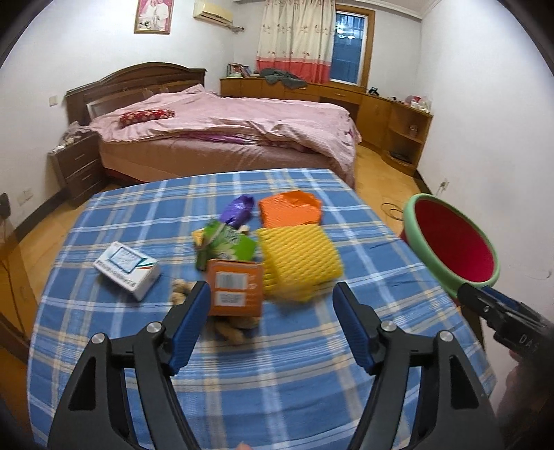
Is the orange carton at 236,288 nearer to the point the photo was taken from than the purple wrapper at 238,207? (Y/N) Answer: Y
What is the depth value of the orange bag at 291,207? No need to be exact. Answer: ~311 mm
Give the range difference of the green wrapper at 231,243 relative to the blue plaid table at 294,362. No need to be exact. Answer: ~72 mm
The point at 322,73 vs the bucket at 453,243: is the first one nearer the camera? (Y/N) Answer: N
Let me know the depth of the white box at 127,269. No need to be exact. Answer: ~196 mm
